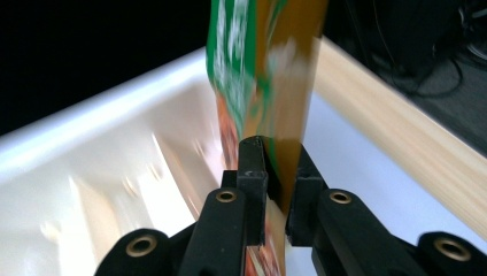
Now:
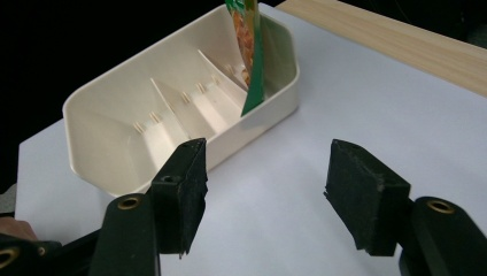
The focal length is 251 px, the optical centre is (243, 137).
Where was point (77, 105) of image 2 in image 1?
out of view
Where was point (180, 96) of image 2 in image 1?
[124, 185]
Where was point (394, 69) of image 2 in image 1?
[413, 198]
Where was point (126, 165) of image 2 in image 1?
out of view
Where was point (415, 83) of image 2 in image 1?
[439, 230]
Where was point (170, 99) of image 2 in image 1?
[107, 197]
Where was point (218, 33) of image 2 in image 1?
[188, 112]
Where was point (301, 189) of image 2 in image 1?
out of view
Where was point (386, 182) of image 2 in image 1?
on the gripper
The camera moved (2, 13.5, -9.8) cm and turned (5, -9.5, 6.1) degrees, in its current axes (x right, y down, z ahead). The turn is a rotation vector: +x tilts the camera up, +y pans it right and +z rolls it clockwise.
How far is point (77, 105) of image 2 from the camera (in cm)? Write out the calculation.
Same point in image 1: out of view, so can't triangulate
Depth ≈ 27.9 cm
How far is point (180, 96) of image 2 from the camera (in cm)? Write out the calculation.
Same point in image 1: (124, 185)
Lens distortion: small
With the camera's turn undone = (124, 185) rotated by (-5, 9.5, -6.1) degrees = (176, 214)
Parallax in y = 214 − 96 = 118 px
Pixels from centre = 214 − 137 = 77 px
Depth = (focal length × move down − pixels from centre × move ahead) / parallax = (251 × 13.5 − 77 × (-9.8)) / 118 = (3388.5 − (-754.6)) / 118 = 4143.1 / 118 = 35.1 cm
